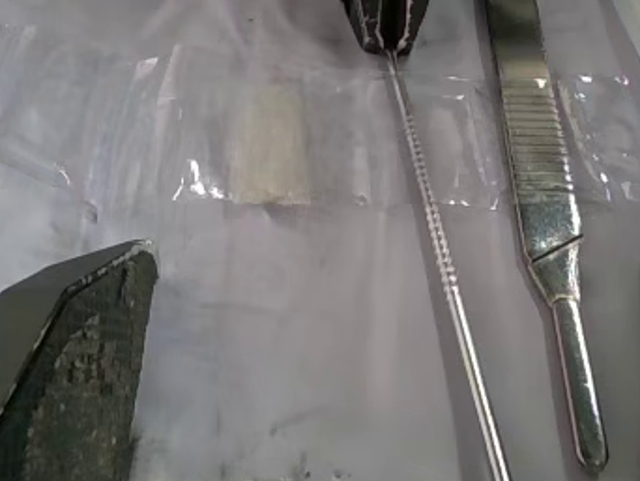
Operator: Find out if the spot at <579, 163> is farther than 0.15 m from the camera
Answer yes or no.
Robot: no
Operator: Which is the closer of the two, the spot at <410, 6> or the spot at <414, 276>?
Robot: spot at <414, 276>
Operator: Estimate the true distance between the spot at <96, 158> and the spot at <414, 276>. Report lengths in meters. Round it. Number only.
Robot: 0.05
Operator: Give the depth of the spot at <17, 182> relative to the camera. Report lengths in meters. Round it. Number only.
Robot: 0.11
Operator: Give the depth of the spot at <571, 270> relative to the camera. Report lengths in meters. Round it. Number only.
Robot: 0.10
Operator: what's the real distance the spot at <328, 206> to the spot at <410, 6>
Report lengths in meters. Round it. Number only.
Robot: 0.04
